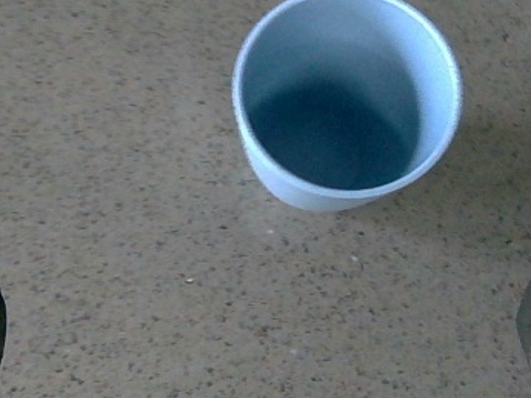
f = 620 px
The range from the camera to the cup is 28.1 centimetres.
The side offset from the fingertips to the cup works out to 6.0 centimetres to the right.
